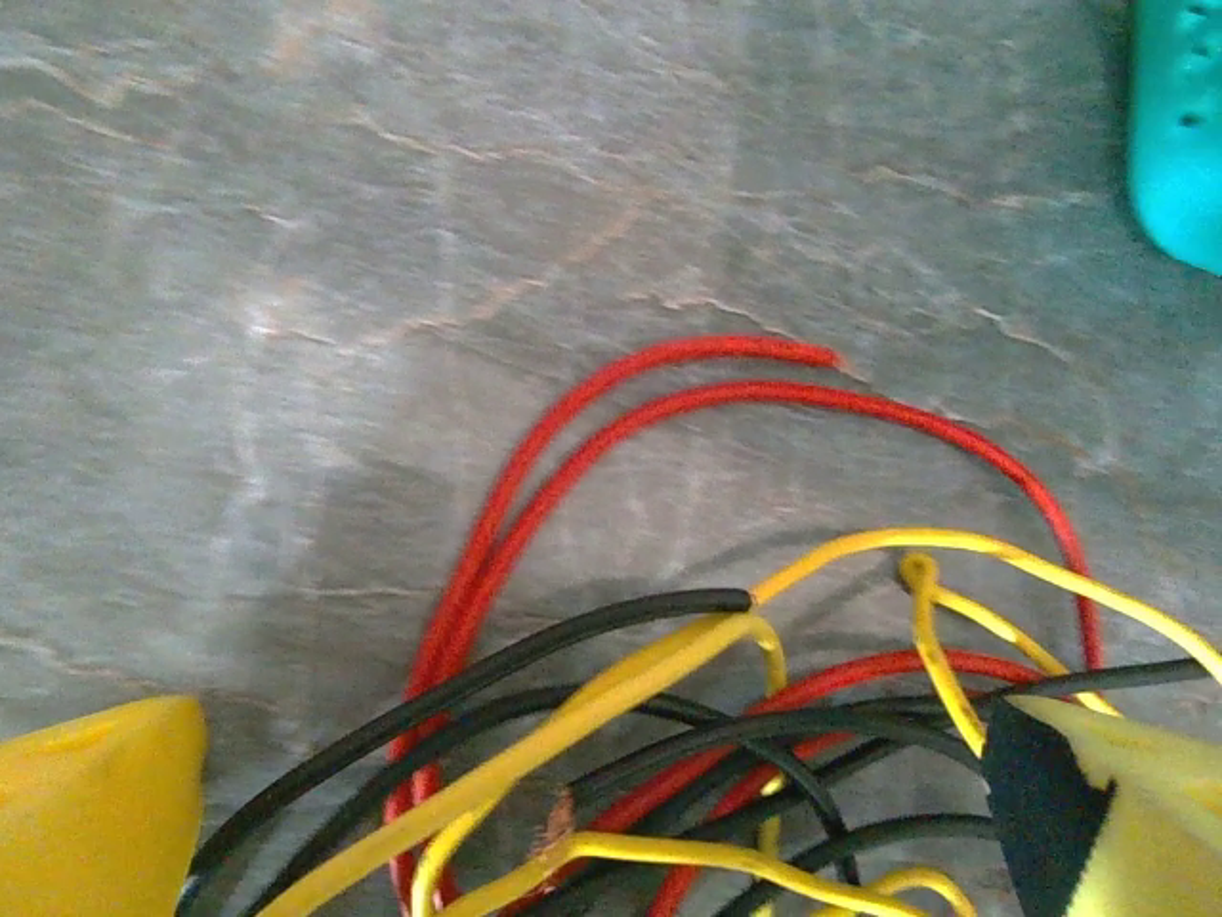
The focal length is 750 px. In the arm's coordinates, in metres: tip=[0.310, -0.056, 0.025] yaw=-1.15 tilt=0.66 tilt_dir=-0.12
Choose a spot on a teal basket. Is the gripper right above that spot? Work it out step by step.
Teal basket: at (1177, 33)
Where the gripper would land: (606, 735)
Offset right in the picture ≈ 0.119 m
Offset up in the picture ≈ 0.122 m
Picture right, in the arm's axes = (cos(yaw), sin(yaw)) = (cos(-1.15), sin(-1.15)) = (0.408, -0.913)
Picture up, in the arm's axes = (-sin(yaw), cos(yaw)) = (0.913, 0.408)
Move = offset right × picture right + offset up × picture up = 0.119 × (0.408, -0.913) + 0.122 × (0.913, 0.408) = (0.160, -0.059) m
New position = tip + move = (0.310, -0.056) + (0.160, -0.059) = (0.470, -0.115) m
Distance to move = √(0.160² + (-0.059)²) = 0.171 m
Lined up (within 0.02 m)? 0.171 ≥ 0.02, so no
